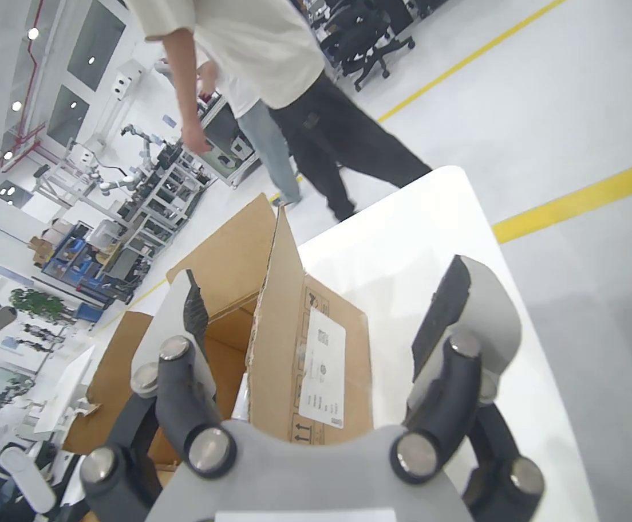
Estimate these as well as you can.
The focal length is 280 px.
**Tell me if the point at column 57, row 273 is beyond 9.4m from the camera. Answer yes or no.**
No.

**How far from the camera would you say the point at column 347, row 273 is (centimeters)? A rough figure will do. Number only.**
52

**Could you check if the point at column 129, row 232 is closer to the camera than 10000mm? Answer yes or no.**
Yes.

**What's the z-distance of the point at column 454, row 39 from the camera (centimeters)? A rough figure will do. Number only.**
187

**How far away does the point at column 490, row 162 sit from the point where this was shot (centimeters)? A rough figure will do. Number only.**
112

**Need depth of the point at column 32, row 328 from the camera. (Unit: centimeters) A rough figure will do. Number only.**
438

